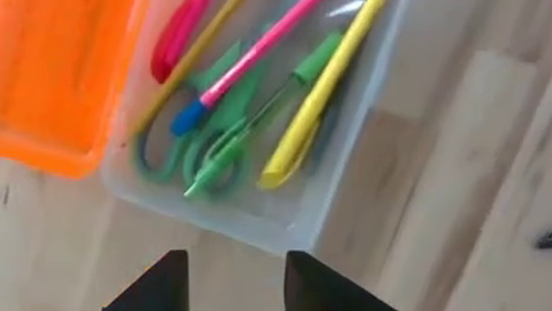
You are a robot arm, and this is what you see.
How far is pixel <80, 104> from me, looking through this camera?
Roughly 30.7 centimetres
From where this photo was taken, how far away is pixel <497, 57>?
Roughly 30.7 centimetres
Check: pixel <356, 278> nearer than 50 centimetres to camera?
Yep
What's the z-distance of pixel <57, 76> from the camera?
Roughly 30.5 centimetres
How far back from the lens is pixel <301, 125>?
Roughly 29.7 centimetres
what is distance of pixel <432, 52> to the camera
Roughly 30.8 centimetres
